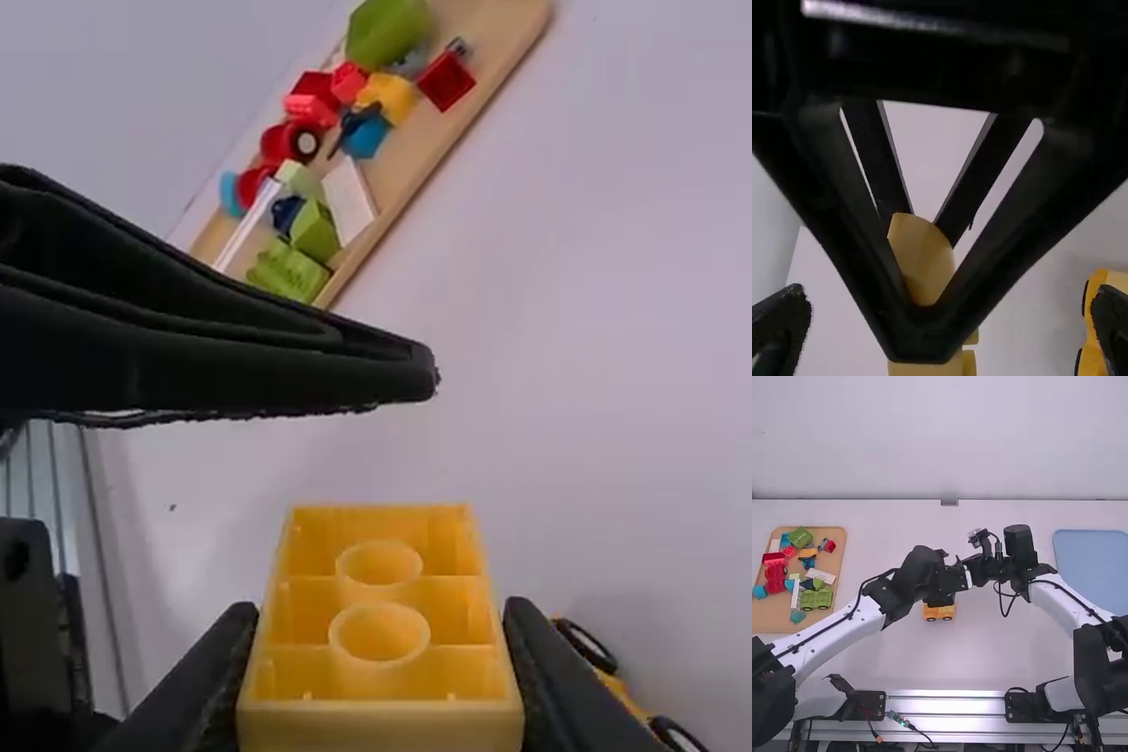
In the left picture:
<question>I'd like the distance from the camera to the yellow block located at (x=377, y=730). Give it in mm. Just the number.</question>
<answer>75</answer>
